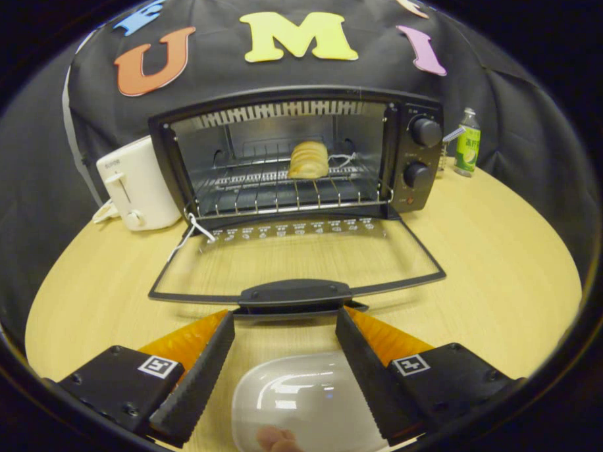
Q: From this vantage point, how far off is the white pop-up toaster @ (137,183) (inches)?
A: 9.1in
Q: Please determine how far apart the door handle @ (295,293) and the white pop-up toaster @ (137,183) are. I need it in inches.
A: 10.7in
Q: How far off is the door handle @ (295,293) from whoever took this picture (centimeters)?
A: 14.6cm
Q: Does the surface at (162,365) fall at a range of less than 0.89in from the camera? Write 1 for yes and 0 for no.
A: 0
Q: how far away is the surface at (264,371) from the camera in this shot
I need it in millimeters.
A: 126mm
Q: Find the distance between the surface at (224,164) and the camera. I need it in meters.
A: 0.364m
